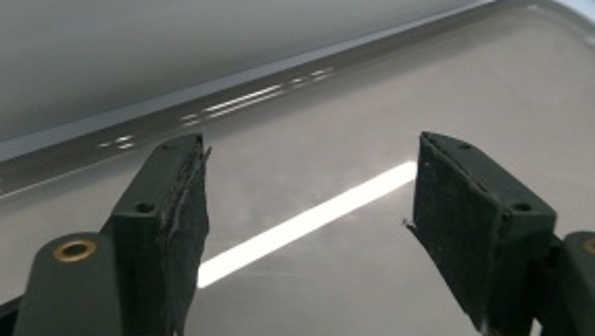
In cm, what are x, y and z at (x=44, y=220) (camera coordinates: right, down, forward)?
(-7.3, 1.5, 12.7)

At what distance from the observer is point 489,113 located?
190 mm

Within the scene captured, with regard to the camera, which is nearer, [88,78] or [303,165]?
[88,78]

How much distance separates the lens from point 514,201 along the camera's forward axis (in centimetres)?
7.5

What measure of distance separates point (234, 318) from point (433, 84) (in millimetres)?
125

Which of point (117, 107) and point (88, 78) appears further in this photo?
point (117, 107)

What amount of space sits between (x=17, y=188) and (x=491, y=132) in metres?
0.171

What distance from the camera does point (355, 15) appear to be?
0.177 metres

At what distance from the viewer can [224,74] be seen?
0.165 meters

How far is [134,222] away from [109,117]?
92 mm

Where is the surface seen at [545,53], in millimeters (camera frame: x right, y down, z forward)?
(117, -55, 218)

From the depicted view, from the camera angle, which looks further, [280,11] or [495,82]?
[495,82]

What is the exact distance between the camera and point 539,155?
0.183 m

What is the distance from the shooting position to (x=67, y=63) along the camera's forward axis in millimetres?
120

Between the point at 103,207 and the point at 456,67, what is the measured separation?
154 millimetres

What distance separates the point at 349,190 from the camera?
155 millimetres

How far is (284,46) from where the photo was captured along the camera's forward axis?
6.70 inches
